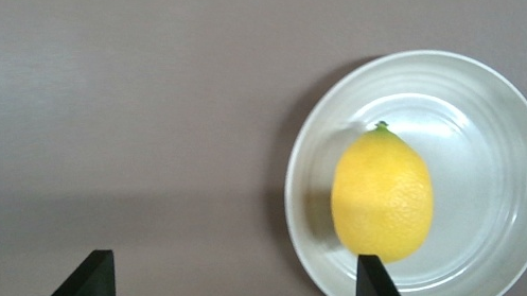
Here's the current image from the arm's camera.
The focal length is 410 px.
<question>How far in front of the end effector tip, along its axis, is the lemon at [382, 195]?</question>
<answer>82 millimetres</answer>
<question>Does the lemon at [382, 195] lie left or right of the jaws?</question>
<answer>right</answer>
